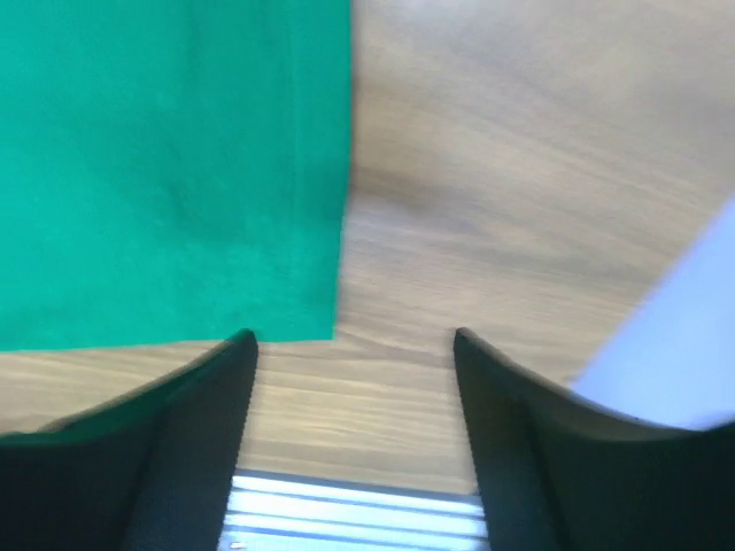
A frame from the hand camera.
Question: how far to the green cloth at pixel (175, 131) from the fingertips
(Unit: inches)
Answer: The straight-line distance between the gripper tips and the green cloth is 3.9 inches.

